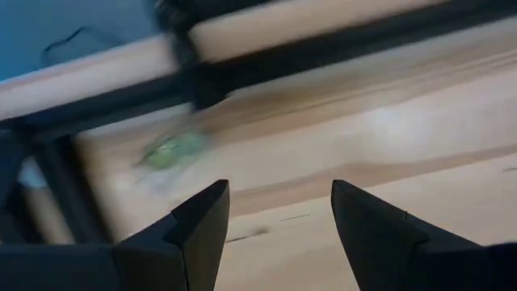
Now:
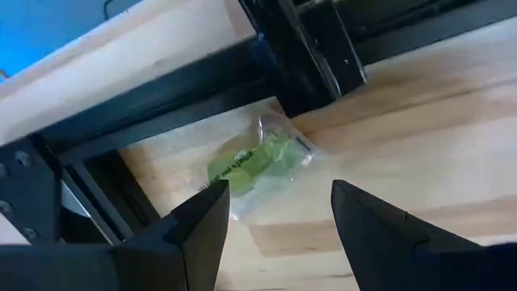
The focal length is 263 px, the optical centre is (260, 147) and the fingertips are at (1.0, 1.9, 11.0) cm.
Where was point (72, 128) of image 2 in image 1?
[45, 117]
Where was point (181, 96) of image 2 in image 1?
[120, 104]
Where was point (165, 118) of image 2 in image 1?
[110, 115]
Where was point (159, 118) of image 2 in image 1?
[107, 115]
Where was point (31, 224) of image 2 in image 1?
out of view
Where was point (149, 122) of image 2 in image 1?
[100, 117]
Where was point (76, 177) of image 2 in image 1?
[41, 153]
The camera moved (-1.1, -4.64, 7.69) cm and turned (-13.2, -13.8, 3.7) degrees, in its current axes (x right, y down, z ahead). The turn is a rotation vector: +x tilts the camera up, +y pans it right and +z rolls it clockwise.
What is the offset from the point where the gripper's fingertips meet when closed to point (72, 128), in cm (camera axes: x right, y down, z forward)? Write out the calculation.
Same point in image 1: (45, 117)
Lens distortion: small
With the camera's turn undone = (45, 117) rotated by (13.2, 13.8, -3.7) degrees = (125, 73)
Parallax in y = 73 - 128 = -55 px
Pixels from centre = 73 - 147 = -74 px
Depth = (focal length · move down - pixels from centre · move ahead) / parallax = (263 · (-4.64) - (-74) · 7.69) / (-55) = (-1220.32 - (-569.06)) / (-55) = -651.26 / (-55) = 11.8 cm
Right of the camera ≈ -8.6 cm
Down from the camera ≈ -0.9 cm
Offset = (right, down, depth) - fingertips = (-8.6, -0.9, 11.8) - (1.0, 1.9, 11.0) = (-9.6, -2.8, 0.8) cm
Is that point where the fingertips would close? no
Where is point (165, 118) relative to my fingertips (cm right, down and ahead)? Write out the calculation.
Same point in image 1: (110, 115)
Lens distortion: small
With the camera's turn undone = (110, 115) rotated by (13.2, 13.8, -3.7) degrees = (177, 65)
Parallax in y = 65 - 118 = -53 px
Pixels from centre = 65 - 147 = -82 px
Depth = (focal length · move down - pixels from centre · move ahead) / parallax = (263 · (-4.64) - (-82) · 7.69) / (-53) = (-1220.32 - (-630.58)) / (-53) = -589.74 / (-53) = 11.1 cm
Right of the camera = (x - centre x) · depth / focal length = (165 - 260) · 11.1 / 263 = -4.0 cm
Down from the camera = (y - centre y) · depth / focal length = (118 - 147) · 11.1 / 263 = -1.2 cm
Offset = (right, down, depth) - fingertips = (-4.0, -1.2, 11.1) - (1.0, 1.9, 11.0) = (-5.0, -3.1, 0.1) cm
Is that point where the fingertips would close? no
